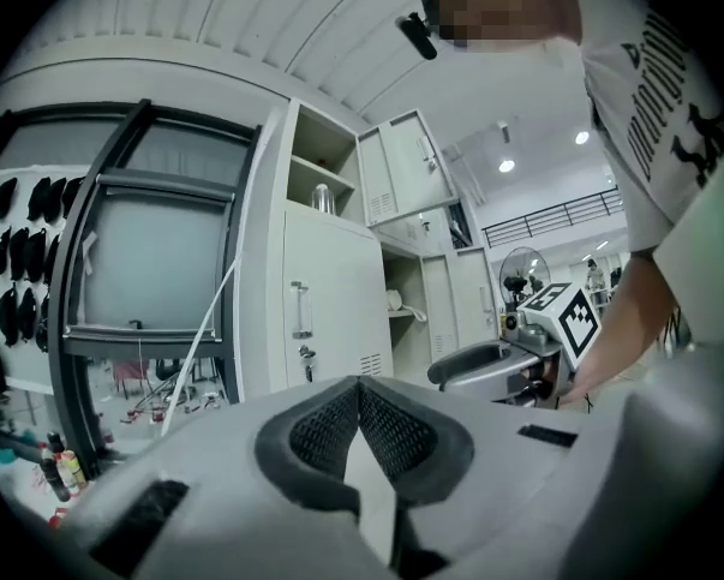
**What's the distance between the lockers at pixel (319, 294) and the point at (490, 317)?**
60.2 cm

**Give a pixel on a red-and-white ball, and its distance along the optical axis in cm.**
I can't answer that: there isn't a red-and-white ball in the photo.

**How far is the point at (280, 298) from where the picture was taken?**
30.2 cm

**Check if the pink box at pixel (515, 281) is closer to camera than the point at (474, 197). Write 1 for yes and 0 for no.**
There isn't a pink box in this view.

